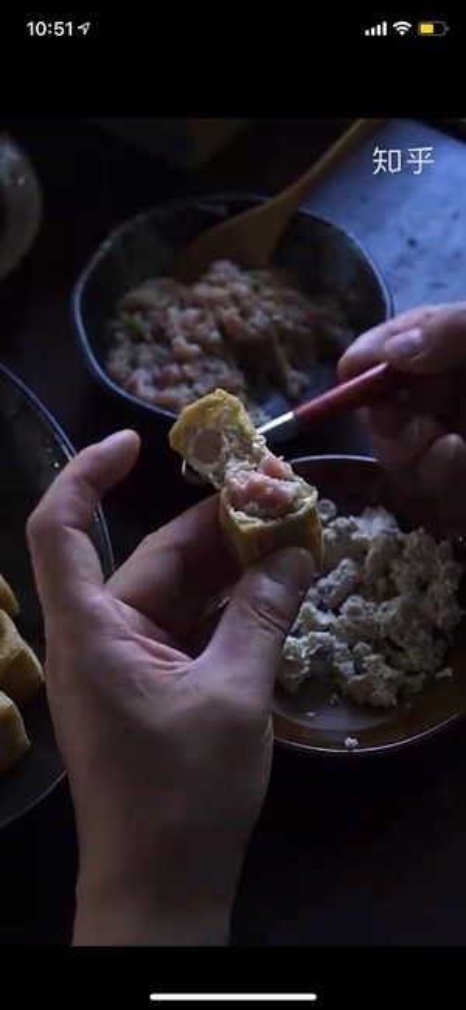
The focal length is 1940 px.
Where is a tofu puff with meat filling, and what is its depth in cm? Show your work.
Location: (247, 480)
Opposite edges: (191, 404), (317, 566)
Size in the image = √((317 - 191)² + (566 - 404)²) = 205 px
Actual size ≈ 7.7 cm
Distance from the camera = focal length × actual size / size in the image = 1940 × 7.7 / 205 = 72.9 cm
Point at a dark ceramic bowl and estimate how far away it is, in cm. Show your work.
Location: (188, 221)
Opposite edges: (76, 286), (375, 264)
Size in the image = √((375 - 76)² + (286 - 264)²) = 300 px
Actual size ≈ 14.8 cm
Distance from the camera = focal length × actual size / size in the image = 1940 × 14.8 / 300 = 95.7 cm
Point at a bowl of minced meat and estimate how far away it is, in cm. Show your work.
Location: (222, 311)
Opposite edges: (76, 323), (390, 299)
Size in the image = √((390 - 76)² + (323 - 299)²) = 315 px
Actual size ≈ 15.3 cm
Distance from the camera = focal length × actual size / size in the image = 1940 × 15.3 / 315 = 94.2 cm
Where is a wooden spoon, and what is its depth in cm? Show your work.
Location: (266, 216)
Opposite edges: (182, 282), (384, 120)
Size in the image = √((384 - 182)² + (282 - 120)²) = 259 px
Actual size ≈ 12.9 cm
Distance from the camera = focal length × actual size / size in the image = 1940 × 12.9 / 259 = 96.6 cm
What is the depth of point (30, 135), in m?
1.039
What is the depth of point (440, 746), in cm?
80.2
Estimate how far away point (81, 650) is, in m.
0.698
